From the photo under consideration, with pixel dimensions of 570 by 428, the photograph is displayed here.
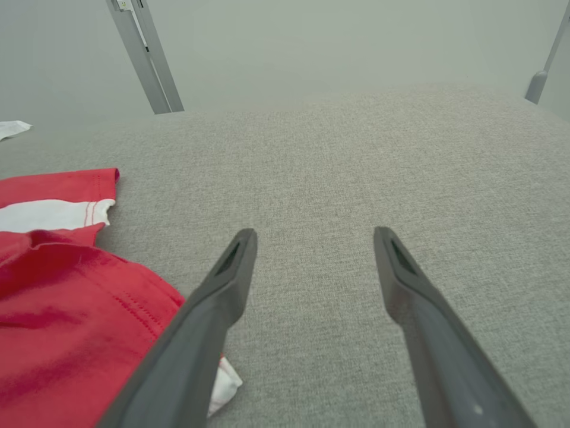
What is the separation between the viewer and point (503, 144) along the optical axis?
25.7cm

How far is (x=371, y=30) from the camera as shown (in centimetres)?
65.0

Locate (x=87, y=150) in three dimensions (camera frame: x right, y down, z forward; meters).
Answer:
(-0.216, -0.070, 0.330)

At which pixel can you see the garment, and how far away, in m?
[13, 285], 0.184 m

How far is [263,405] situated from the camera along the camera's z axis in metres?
0.134

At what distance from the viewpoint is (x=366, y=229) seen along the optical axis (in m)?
0.195

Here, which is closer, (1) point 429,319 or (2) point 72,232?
(1) point 429,319

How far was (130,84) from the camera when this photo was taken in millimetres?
697

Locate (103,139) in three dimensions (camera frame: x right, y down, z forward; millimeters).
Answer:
(-212, -86, 352)

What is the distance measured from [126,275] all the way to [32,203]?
0.106 m

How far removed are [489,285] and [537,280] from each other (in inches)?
1.15

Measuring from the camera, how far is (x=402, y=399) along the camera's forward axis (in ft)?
0.421

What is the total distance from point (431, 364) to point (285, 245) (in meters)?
0.137

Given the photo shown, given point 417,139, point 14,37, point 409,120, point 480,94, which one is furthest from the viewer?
point 14,37

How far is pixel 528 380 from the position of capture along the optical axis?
0.414ft

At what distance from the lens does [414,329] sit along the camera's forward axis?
0.070 m

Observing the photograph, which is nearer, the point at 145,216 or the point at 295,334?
the point at 295,334

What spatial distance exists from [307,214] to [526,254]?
142 mm
